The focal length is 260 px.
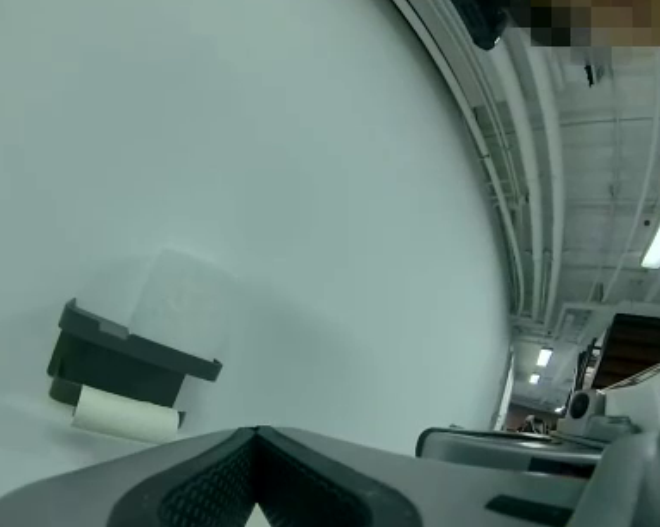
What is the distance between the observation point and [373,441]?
64.4 cm

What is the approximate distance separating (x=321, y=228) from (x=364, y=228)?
0.138 meters

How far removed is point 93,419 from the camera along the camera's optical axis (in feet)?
0.441

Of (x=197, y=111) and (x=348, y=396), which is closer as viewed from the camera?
(x=197, y=111)

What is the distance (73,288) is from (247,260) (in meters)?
0.232

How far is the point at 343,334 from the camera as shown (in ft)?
1.731

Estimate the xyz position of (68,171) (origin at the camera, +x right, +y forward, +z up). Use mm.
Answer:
(-271, 189, 119)

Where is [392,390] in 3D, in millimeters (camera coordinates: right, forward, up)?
(190, 704, -348)

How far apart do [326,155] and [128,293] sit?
423mm

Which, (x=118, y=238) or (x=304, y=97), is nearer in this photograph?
(x=118, y=238)

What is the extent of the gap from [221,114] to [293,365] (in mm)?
419

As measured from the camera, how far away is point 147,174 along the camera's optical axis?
0.260 metres

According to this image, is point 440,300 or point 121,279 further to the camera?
point 440,300

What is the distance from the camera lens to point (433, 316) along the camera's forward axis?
35.96 inches

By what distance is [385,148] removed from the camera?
685 mm

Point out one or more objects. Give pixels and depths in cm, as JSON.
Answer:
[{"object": "holder", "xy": [124, 362], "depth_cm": 22.3}, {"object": "thin roll", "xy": [124, 414], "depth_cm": 15.9}]

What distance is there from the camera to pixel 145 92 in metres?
0.257

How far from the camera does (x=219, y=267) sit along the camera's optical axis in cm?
32.8
